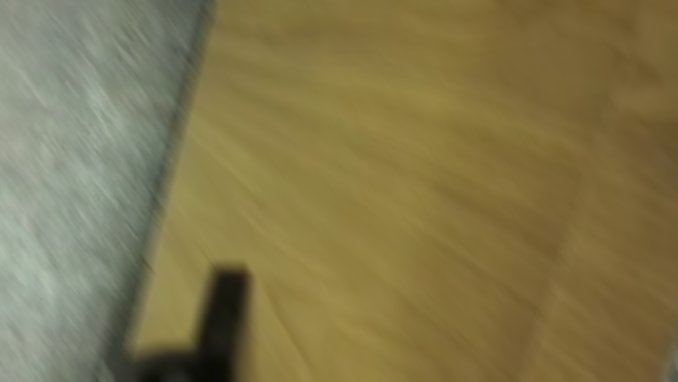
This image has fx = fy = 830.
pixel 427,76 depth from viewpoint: 0.379 m.
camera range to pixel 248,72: 0.627 m.
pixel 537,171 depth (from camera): 0.294 m.
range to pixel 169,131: 0.858 m.
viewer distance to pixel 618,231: 0.236 m.
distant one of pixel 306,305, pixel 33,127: Pixel 33,127.
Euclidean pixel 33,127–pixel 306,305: 0.459 m.
